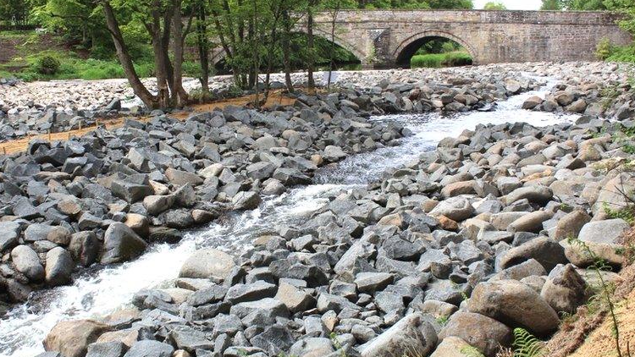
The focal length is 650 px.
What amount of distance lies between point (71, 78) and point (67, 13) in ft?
47.2

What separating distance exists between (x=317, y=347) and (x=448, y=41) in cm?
5383

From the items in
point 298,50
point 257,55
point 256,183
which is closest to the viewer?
point 256,183

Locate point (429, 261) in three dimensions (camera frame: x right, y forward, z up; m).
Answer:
(1.01, 5.94, -0.75)

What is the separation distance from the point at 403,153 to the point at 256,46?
5.47 m

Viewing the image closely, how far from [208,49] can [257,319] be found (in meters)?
15.3

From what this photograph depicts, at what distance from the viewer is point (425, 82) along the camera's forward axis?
72.3 ft

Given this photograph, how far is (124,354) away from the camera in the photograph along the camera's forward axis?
185 inches

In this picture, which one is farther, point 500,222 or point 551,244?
point 500,222

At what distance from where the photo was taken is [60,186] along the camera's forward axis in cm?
917

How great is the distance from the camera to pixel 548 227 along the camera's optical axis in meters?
6.39

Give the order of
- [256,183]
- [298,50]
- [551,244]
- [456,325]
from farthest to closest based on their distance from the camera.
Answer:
[298,50], [256,183], [551,244], [456,325]

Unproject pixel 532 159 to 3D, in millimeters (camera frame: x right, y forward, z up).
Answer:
(3131, 9705, 276)

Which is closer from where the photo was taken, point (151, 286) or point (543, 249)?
point (543, 249)

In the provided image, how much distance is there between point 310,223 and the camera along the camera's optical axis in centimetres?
796

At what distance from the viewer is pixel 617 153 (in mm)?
8872

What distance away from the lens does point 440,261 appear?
5847mm

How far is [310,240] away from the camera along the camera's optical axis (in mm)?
7113

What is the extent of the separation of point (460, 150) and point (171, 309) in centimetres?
698

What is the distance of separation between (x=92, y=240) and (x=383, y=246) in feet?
11.5

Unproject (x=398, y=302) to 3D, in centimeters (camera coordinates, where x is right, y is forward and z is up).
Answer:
(65, 530, -100)

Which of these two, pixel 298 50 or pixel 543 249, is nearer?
pixel 543 249

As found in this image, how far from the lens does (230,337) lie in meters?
4.86
